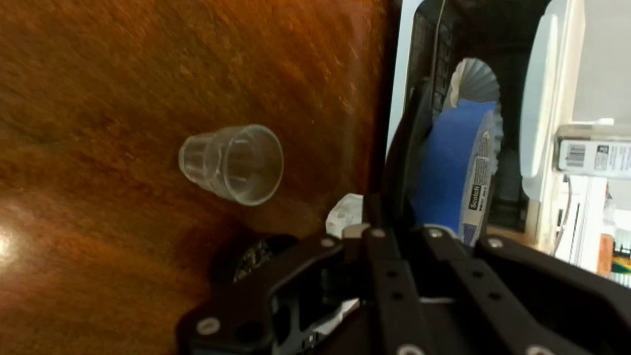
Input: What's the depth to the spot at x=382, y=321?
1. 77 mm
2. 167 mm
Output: 1
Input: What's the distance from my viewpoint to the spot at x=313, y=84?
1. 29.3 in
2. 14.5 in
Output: 2
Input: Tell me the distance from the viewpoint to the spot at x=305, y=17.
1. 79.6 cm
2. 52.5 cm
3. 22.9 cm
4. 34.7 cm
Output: 4
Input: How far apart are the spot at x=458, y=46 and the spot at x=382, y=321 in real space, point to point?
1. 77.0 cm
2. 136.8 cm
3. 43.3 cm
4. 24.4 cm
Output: 3
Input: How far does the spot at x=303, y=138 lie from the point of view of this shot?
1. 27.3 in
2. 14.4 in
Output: 2
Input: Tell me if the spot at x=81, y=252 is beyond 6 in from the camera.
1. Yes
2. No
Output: 1
